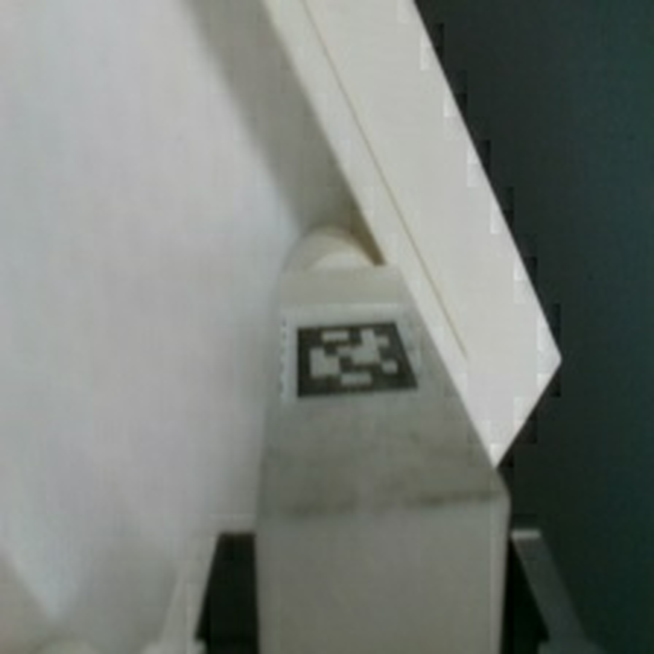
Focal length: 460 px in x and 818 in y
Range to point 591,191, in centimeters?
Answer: 16 centimeters.
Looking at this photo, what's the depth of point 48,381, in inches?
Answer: 6 inches.
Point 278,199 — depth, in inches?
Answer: 6 inches.
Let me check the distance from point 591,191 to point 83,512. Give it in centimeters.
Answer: 18 centimeters.
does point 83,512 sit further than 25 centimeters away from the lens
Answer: No.
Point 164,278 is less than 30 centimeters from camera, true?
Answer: Yes.
